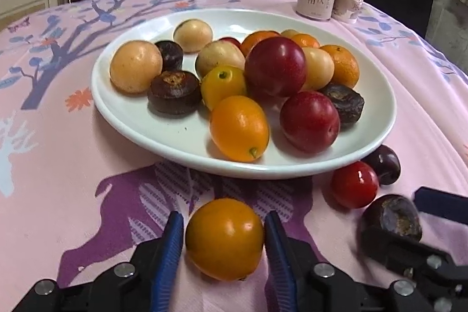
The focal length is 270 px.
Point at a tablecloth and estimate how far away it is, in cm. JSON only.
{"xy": [6, 215], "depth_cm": 13.6}
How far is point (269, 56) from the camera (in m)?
0.15
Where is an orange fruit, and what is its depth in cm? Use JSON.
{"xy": [225, 238], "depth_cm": 10.8}
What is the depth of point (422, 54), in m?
0.33
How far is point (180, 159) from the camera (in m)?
0.13
